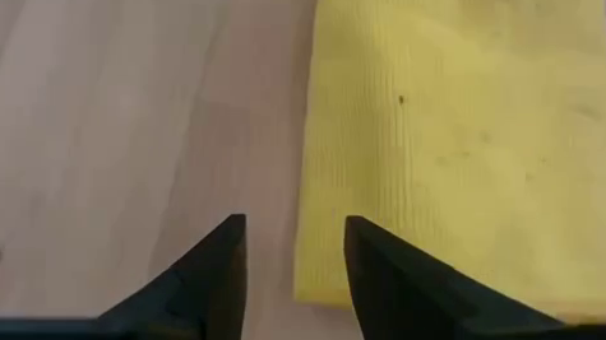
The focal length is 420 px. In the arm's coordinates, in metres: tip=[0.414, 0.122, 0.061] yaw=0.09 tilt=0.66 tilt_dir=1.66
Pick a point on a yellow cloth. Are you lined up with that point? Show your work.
Yellow cloth: at (467, 103)
Where the gripper would land, going straight down: (277, 265)
Gap right in the picture ≈ 0.067 m
Gap up in the picture ≈ 0.054 m
Picture right, in the arm's axes = (cos(yaw), sin(yaw)) = (cos(0.09), sin(0.09)) = (0.996, 0.090)
Picture up, in the arm's axes = (-sin(yaw), cos(yaw)) = (-0.090, 0.996)
Move = gap right × picture right + gap up × picture up = 0.067 × (0.996, 0.090) + 0.054 × (-0.090, 0.996) = (0.062, 0.060) m
Target = tip + move = (0.414, 0.122) + (0.062, 0.060) = (0.476, 0.182) m
Distance to move = √(0.062² + 0.060²) = 0.086 m
Lined up (within 0.02 m)? 0.086 ≥ 0.02, so no
